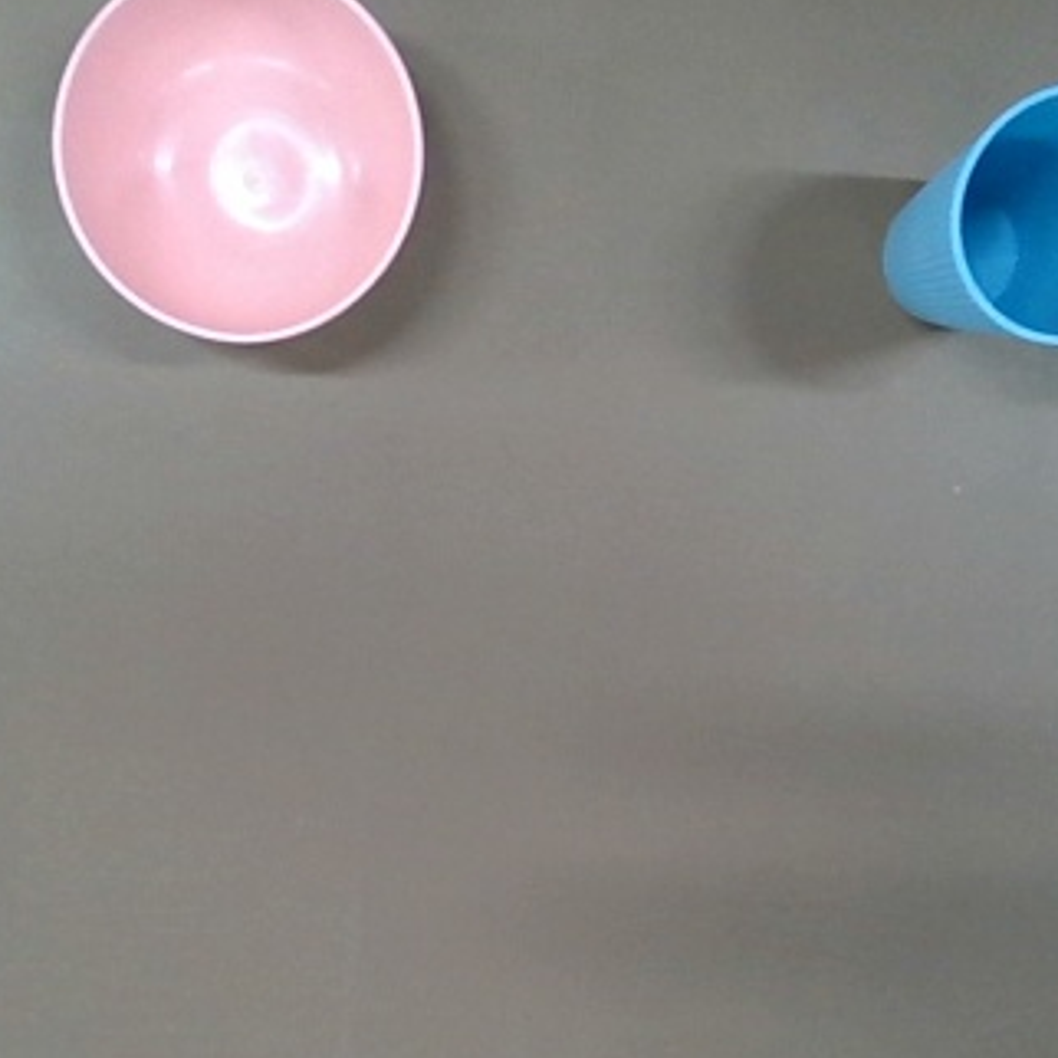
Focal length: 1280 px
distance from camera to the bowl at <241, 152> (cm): 50.1
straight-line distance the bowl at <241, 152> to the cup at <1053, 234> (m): 0.319
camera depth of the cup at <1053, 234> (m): 0.491
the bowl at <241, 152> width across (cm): 13.6
